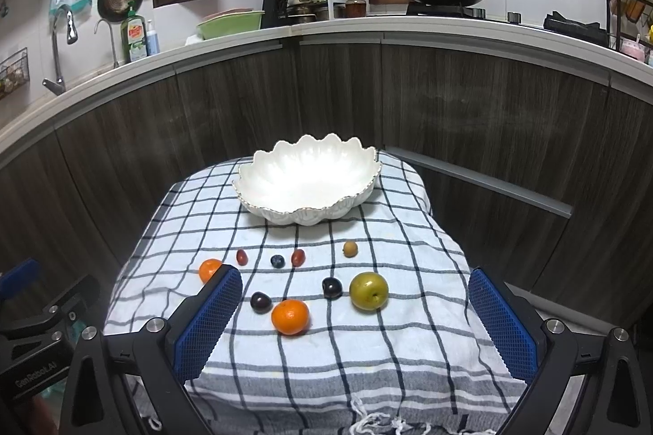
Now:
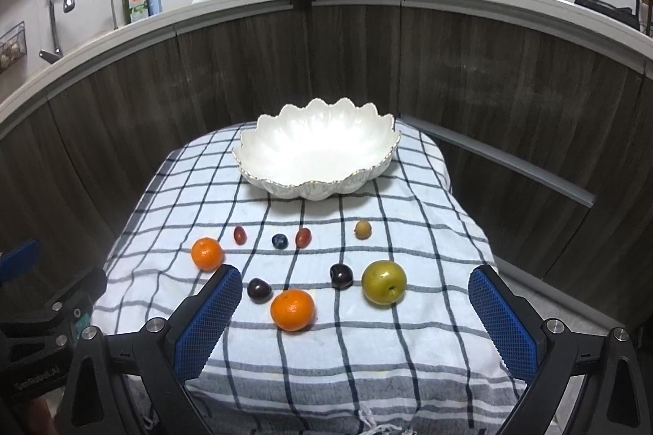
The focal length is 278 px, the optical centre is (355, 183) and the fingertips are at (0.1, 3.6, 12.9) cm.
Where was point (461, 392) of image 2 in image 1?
[443, 383]
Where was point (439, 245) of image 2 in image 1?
[418, 259]
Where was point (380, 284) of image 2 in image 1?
[365, 291]
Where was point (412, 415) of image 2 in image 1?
[399, 403]
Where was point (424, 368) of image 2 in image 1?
[407, 362]
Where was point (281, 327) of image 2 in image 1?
[281, 331]
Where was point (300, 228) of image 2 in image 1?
[294, 249]
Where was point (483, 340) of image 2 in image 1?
[461, 337]
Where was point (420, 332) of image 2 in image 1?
[402, 332]
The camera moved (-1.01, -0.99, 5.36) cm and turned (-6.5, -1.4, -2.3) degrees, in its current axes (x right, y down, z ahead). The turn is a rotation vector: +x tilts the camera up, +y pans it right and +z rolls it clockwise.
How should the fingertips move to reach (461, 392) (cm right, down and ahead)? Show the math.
Same point in image 1: (443, 383)
Lens distortion: too large to triangulate
Depth ≈ 18.7 cm
Right of the camera ≈ 9.7 cm
Down from the camera ≈ 19.2 cm
From the fingertips = (right, down, depth) - fingertips = (9.7, 19.2, 18.7) - (0.1, 3.6, 12.9) = (9.6, 15.6, 5.8) cm
If I closed now, would that point be between the fingertips? no
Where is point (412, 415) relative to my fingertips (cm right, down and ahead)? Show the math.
Same point in image 1: (399, 403)
Lens distortion: too large to triangulate
Depth ≈ 17.6 cm
Right of the camera ≈ 5.0 cm
Down from the camera ≈ 20.3 cm
From the fingertips = (right, down, depth) - fingertips = (5.0, 20.3, 17.6) - (0.1, 3.6, 12.9) = (4.9, 16.7, 4.7) cm
If I closed now, would that point be between the fingertips? no
